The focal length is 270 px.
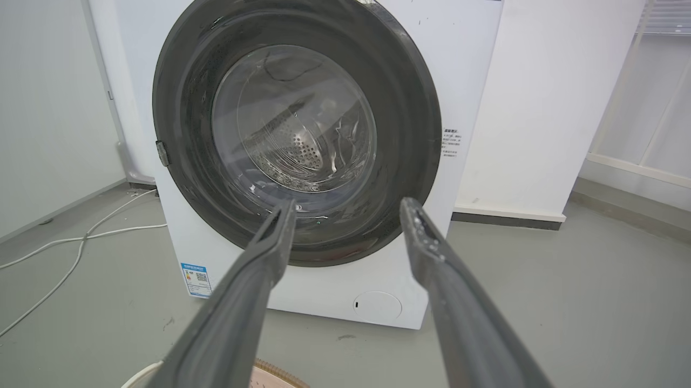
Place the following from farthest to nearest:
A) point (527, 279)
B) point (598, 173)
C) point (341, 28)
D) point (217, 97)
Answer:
point (598, 173), point (527, 279), point (217, 97), point (341, 28)

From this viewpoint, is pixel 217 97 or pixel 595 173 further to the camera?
pixel 595 173

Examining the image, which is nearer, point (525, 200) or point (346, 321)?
point (346, 321)

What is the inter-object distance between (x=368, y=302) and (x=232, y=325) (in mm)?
613

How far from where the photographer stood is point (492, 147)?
977 mm

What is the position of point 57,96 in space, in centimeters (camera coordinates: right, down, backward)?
(-106.0, -35.4, -92.5)

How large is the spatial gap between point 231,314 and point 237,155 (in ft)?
1.619

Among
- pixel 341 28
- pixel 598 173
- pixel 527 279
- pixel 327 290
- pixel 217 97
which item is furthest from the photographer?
pixel 598 173

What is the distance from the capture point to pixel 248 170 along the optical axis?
0.531 meters

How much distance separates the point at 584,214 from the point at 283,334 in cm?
147.3

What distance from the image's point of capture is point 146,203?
1.222 meters

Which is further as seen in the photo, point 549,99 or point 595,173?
point 595,173

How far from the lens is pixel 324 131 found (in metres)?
0.490

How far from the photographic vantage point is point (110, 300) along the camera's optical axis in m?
0.718

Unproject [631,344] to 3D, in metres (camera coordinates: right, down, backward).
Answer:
(0.754, 0.402, -0.634)

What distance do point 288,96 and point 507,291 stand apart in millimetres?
843

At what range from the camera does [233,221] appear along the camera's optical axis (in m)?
0.528

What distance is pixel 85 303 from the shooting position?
0.702 metres

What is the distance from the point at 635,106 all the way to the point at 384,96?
53.38 inches

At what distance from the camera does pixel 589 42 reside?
77.9 centimetres

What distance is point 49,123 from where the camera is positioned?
0.915 metres

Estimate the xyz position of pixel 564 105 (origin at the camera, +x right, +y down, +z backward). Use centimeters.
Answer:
(75.3, -29.1, -87.4)

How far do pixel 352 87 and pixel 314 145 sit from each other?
0.139m
